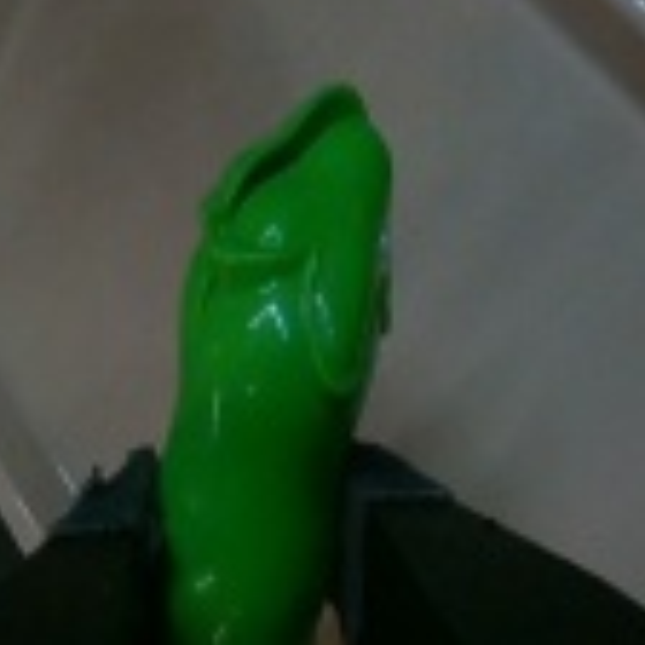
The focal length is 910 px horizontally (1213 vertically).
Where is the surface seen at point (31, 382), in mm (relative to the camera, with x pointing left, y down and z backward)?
(69, 11, -209)

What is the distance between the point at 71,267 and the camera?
0.209 metres

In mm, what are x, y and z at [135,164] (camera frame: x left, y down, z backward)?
(43, -27, -206)

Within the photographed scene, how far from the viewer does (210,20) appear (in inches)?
8.03

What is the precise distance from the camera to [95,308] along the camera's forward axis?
0.205m

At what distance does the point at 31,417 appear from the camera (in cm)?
20.8

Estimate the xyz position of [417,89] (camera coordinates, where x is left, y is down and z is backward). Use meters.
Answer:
(-0.018, -0.035, -0.187)

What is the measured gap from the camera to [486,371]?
0.580 ft

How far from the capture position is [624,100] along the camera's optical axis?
0.175 metres

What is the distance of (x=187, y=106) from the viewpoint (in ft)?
0.668

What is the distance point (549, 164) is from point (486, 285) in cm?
2.0

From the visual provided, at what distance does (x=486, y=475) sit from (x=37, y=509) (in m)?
0.100

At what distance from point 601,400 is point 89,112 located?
0.403 feet

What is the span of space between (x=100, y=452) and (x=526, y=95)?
0.348 feet

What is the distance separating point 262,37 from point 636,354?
91 mm

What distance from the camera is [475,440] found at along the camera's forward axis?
0.176 meters

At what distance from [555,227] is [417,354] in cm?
3.1

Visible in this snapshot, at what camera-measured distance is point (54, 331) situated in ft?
0.683
